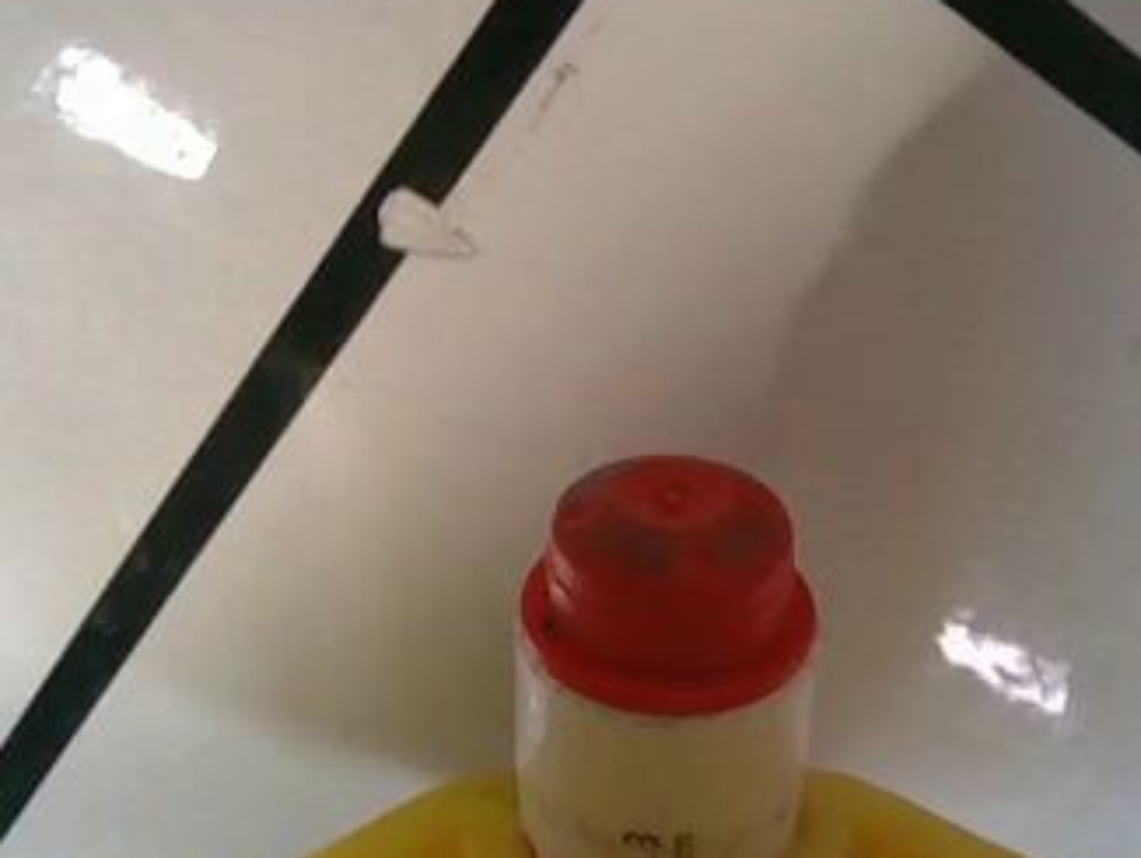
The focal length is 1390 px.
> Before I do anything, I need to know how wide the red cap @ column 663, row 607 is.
1.5 cm
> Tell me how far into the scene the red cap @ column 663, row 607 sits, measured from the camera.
7.0 cm
